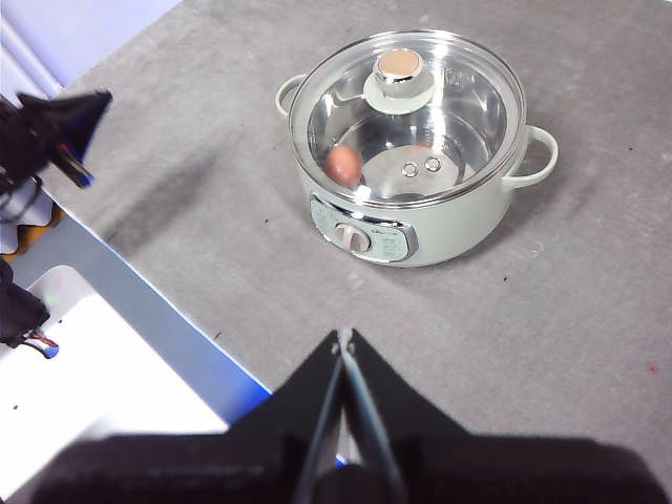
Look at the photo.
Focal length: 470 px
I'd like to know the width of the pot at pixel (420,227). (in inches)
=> 9.7 inches
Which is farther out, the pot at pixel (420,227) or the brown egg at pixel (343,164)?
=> the brown egg
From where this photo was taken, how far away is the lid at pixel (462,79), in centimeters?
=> 51.8 centimeters
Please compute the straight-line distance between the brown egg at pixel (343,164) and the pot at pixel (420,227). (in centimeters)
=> 16.3 centimeters
